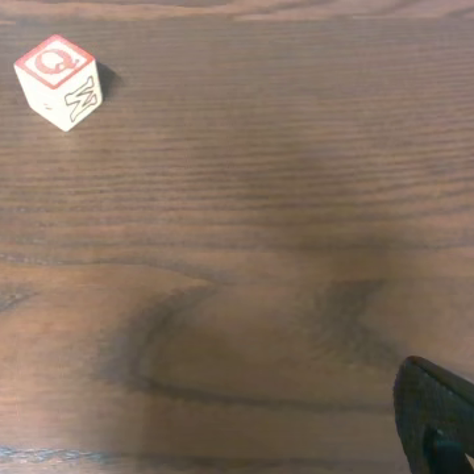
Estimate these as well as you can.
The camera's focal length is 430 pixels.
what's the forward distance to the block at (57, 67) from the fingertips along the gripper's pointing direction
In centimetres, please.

About 15.5 centimetres.

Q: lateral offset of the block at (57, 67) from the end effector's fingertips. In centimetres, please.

Left 6.2 centimetres.

